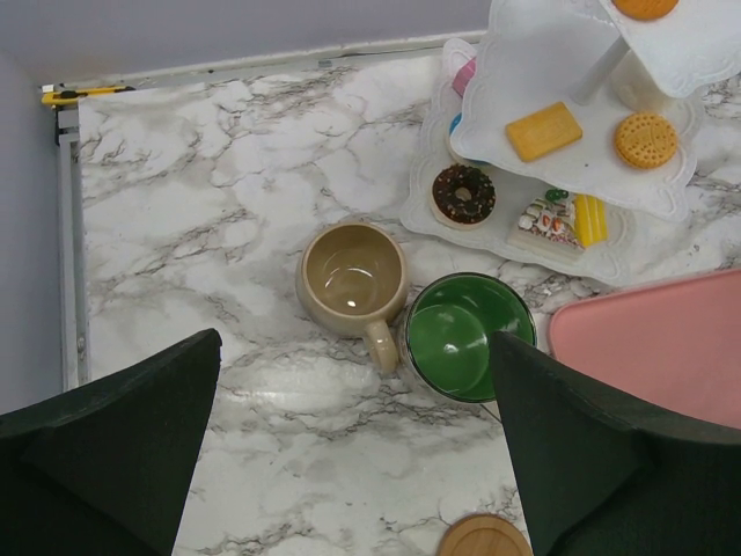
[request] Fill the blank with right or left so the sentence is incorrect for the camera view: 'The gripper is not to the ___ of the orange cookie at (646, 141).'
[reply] Left
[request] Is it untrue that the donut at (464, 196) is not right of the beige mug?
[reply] Yes
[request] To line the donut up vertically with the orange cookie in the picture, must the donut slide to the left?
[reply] No
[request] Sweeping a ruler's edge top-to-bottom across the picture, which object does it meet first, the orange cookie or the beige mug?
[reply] The orange cookie
